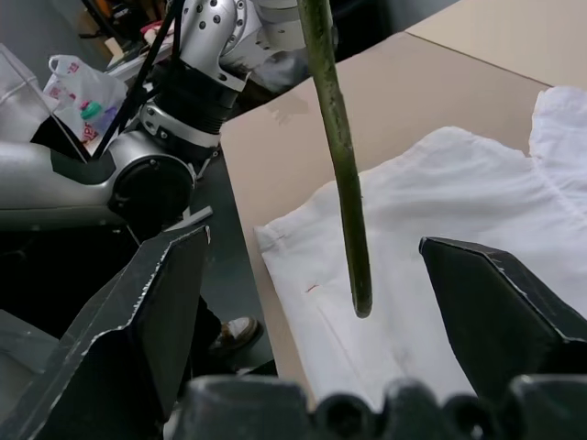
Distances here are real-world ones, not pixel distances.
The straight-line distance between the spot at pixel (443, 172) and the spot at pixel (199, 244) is 318 mm.
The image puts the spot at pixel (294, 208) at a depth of 420 mm.
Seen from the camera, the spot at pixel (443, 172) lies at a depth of 356 mm.
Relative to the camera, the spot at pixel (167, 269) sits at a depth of 69 mm.
